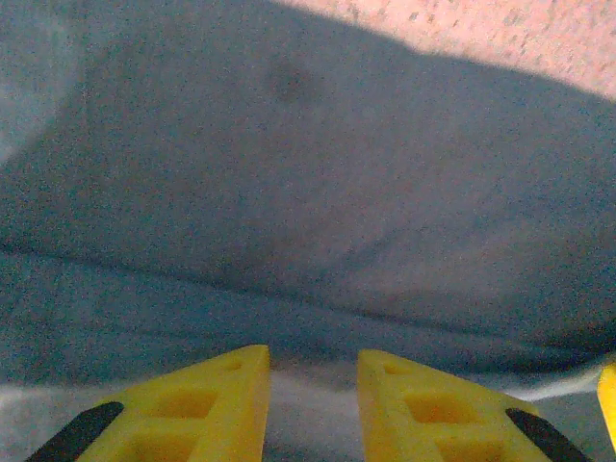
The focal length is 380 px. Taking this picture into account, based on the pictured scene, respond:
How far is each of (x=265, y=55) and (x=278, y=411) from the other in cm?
11.7

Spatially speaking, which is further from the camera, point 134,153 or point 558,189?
point 558,189

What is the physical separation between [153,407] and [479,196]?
142 mm

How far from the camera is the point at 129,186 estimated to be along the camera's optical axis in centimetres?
10.7

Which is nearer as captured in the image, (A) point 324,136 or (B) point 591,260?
(A) point 324,136

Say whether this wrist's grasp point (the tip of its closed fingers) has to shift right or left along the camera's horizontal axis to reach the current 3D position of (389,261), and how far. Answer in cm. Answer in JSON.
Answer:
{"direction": "right", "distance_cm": 2.9}

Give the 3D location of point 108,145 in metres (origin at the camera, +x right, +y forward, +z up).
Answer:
(-0.056, 0.105, 0.024)

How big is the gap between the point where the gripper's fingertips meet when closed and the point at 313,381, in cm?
3.8

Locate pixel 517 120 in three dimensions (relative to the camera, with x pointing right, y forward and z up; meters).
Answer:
(0.091, 0.161, 0.048)

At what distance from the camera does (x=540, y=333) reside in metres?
0.165

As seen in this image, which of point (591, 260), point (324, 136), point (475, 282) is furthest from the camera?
point (591, 260)

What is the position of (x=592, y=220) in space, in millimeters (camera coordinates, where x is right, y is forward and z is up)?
(135, 176, 5)

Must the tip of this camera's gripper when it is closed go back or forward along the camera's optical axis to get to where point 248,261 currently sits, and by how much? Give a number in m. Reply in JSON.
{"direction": "forward", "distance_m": 0.028}

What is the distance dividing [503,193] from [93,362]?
16.3cm

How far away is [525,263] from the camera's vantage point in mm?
163

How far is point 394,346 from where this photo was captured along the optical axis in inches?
5.45

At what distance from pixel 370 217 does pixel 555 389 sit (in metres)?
0.111

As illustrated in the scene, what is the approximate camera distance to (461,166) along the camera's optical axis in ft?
0.497

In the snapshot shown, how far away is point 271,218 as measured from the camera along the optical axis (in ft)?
0.407

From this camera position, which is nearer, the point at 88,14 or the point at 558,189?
the point at 88,14

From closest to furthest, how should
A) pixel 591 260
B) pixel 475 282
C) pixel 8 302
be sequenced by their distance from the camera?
pixel 8 302 → pixel 475 282 → pixel 591 260

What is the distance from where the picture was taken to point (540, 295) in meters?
0.167

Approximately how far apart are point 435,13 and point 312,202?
89mm

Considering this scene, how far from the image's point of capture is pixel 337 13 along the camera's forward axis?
0.129 m

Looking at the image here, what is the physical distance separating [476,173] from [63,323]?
155mm

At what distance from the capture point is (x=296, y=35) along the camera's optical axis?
124 millimetres

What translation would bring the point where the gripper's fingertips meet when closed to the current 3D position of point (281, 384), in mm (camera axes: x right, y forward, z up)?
(-10, 29, -16)
